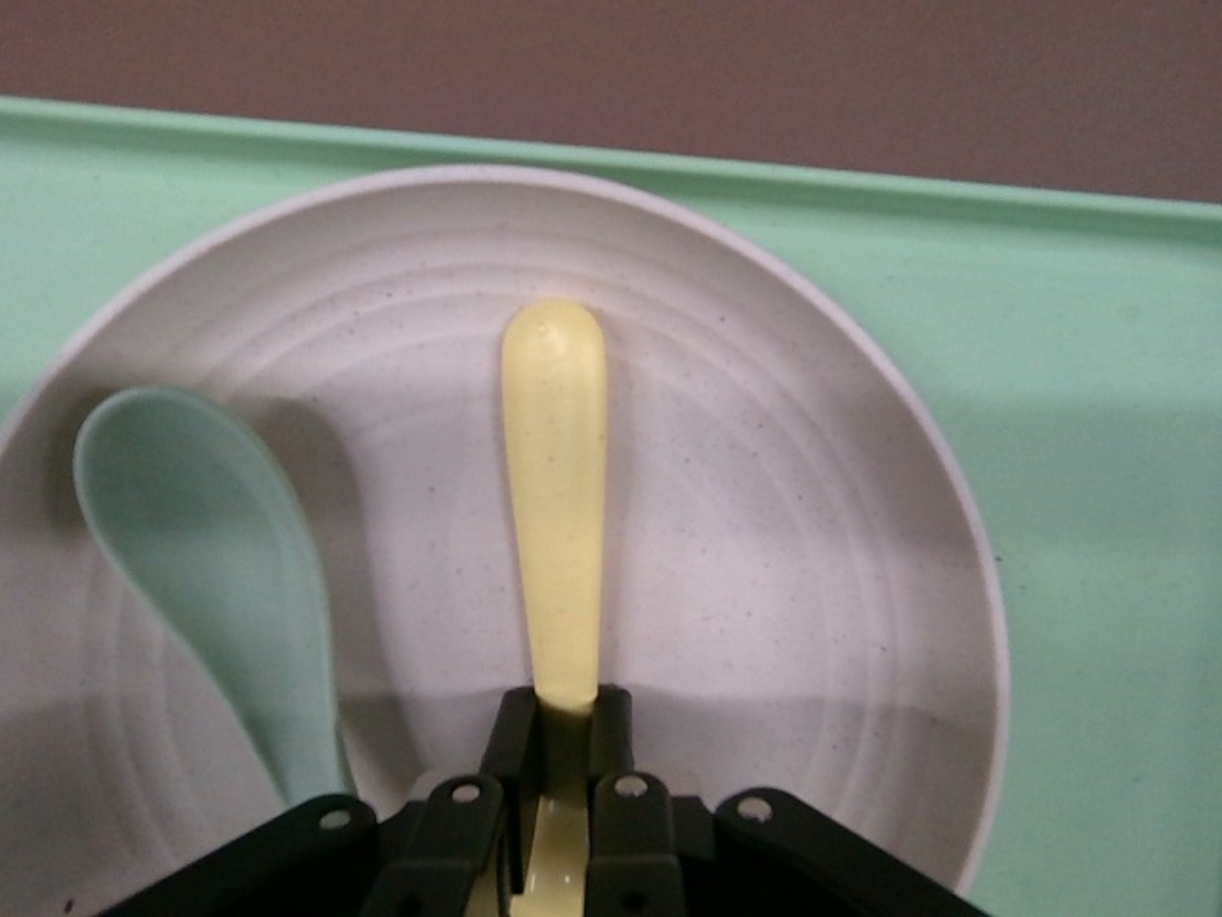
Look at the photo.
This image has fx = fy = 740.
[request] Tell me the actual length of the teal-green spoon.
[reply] 2.9 inches
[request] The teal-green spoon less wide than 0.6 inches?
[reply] no
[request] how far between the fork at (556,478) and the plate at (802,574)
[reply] 2.3 inches
